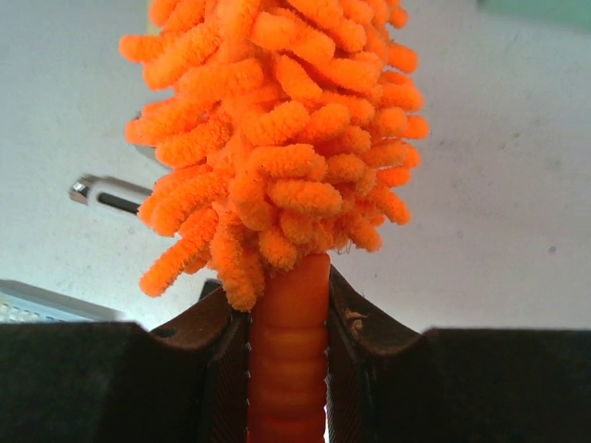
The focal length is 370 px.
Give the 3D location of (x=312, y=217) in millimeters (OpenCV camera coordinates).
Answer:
(5, -2, 96)

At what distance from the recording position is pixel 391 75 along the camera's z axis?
0.111 meters

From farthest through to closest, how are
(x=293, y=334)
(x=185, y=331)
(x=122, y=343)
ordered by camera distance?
(x=293, y=334)
(x=185, y=331)
(x=122, y=343)

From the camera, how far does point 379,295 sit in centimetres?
30.3

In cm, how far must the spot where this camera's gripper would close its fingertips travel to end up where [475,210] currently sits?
21.9

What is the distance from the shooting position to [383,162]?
10.6 centimetres

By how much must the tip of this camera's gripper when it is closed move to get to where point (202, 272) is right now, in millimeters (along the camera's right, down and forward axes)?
(-75, 22, 156)

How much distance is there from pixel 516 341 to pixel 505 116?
330 millimetres

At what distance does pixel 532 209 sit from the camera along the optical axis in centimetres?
30.3

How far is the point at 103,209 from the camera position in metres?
0.300

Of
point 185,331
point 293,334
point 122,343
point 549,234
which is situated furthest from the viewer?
point 549,234

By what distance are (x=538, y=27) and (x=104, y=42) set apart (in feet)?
1.219

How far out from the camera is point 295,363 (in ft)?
0.333

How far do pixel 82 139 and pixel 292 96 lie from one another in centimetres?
28.9

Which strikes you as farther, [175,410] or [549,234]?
[549,234]

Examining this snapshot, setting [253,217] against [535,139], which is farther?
[535,139]

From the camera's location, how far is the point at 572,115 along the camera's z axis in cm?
30.5

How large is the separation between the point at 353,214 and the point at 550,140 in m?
0.288

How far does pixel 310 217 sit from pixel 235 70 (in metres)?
0.041

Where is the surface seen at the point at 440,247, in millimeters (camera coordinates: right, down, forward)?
(121, 19, 304)

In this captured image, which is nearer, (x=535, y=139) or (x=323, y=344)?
(x=323, y=344)

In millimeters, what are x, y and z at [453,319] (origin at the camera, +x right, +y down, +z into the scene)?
(132, 78, 302)

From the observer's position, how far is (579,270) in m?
0.301

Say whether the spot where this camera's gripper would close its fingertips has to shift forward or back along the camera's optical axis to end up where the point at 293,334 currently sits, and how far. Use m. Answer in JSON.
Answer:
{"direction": "back", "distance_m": 0.048}

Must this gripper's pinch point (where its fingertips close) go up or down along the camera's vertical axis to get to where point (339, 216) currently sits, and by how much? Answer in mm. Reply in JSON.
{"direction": "up", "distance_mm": 20}

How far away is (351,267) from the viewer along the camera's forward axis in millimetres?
304
